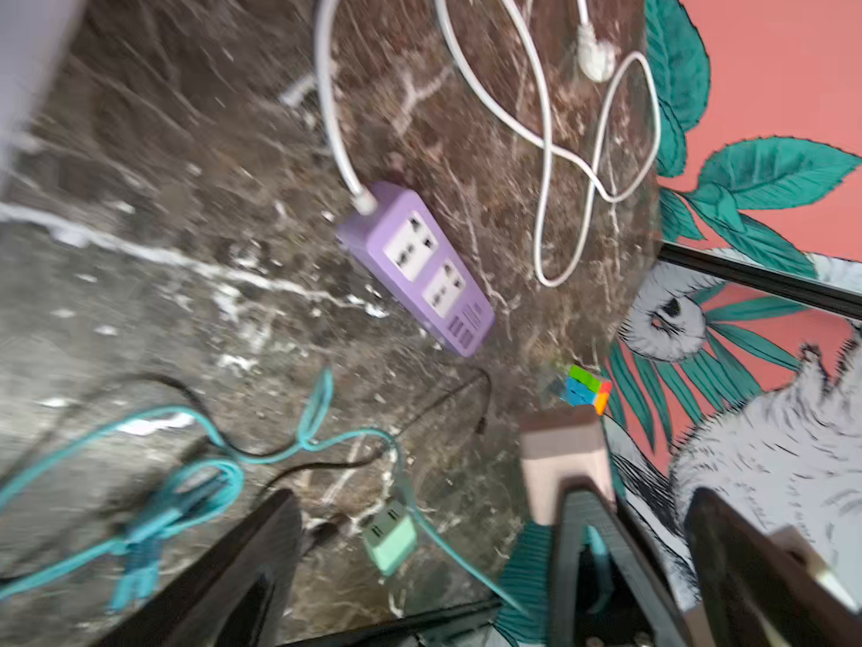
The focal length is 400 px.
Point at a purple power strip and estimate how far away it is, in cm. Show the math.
Pixel: (396, 239)
Edges: (395, 295), (448, 242)
Span in pixels = √((448 − 395)² + (295 − 242)²) = 75 px
Actual span ≈ 5.2 cm
Distance from the camera = focal length × actual span ÷ span in pixels = 400 × 5.2 ÷ 75 = 27.7 cm
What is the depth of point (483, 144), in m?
0.332
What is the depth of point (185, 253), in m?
0.194
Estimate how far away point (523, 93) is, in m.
0.353
